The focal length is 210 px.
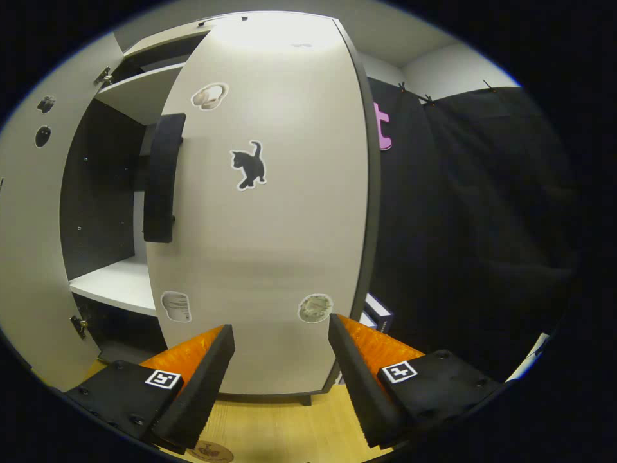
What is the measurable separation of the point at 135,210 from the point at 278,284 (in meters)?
0.50

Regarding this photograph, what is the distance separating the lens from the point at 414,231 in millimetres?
853

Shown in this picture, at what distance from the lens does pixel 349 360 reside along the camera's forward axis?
0.294 ft

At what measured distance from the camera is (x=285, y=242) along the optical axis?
218 mm

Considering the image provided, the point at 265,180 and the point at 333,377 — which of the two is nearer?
the point at 265,180

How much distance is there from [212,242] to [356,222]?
163 millimetres

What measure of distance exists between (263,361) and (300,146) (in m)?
0.32

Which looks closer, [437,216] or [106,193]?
[106,193]

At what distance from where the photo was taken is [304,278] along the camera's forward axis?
229 mm

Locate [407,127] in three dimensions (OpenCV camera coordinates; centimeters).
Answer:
(51.3, -57.5, 81.5)

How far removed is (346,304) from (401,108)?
1.10 m

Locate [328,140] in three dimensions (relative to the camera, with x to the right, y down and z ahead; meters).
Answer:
(0.027, -0.119, 0.218)

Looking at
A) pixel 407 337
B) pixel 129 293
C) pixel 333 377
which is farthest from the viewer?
pixel 407 337

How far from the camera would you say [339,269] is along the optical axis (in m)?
0.24

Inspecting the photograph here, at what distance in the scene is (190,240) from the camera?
192mm

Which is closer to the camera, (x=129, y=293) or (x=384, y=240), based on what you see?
(x=129, y=293)

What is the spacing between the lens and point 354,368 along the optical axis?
8.1 centimetres

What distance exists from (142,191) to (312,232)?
0.53 meters

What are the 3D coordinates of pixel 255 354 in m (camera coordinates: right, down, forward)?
(-0.065, 0.192, 0.228)

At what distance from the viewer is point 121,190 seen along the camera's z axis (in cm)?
34.3

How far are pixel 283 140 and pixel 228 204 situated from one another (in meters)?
0.10

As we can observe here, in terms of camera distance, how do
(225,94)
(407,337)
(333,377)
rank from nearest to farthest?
1. (225,94)
2. (333,377)
3. (407,337)

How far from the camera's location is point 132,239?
0.41m
